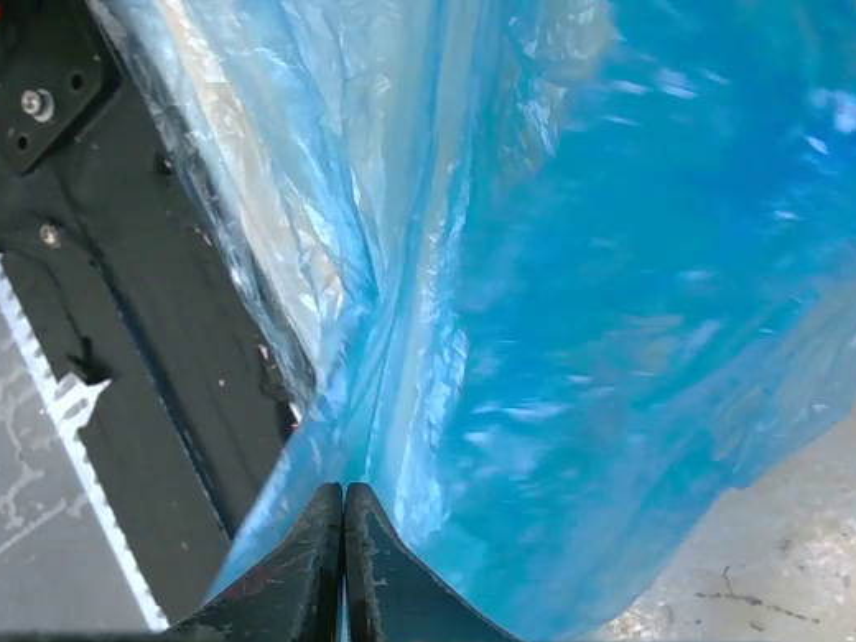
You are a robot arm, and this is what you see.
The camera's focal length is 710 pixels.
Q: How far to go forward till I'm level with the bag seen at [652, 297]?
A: 7 cm
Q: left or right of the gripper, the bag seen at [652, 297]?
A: right
